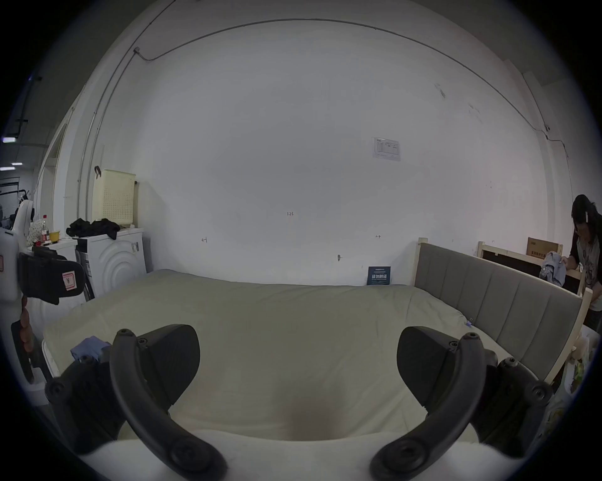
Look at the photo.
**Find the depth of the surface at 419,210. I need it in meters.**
1.117 meters

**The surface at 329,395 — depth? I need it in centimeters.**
34.1 centimeters

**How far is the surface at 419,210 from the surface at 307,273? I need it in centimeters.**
94.2 centimeters

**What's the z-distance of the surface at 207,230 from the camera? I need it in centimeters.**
118.0 centimeters

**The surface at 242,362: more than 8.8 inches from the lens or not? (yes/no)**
yes

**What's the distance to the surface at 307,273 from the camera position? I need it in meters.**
1.196 meters

